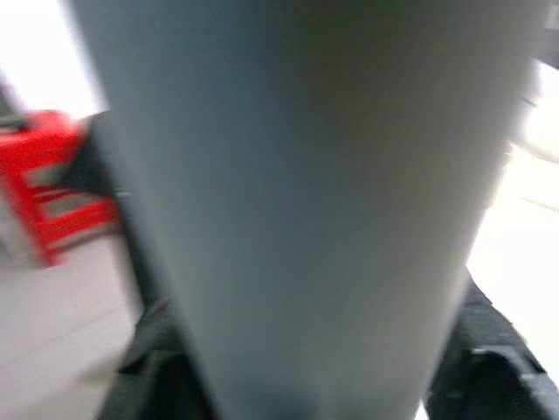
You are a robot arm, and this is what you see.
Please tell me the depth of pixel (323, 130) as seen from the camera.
3.6 cm.

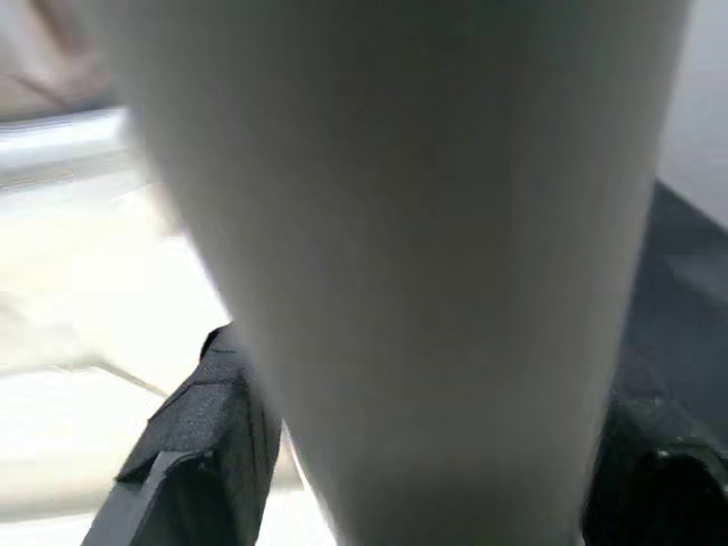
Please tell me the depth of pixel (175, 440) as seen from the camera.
6.1 cm.

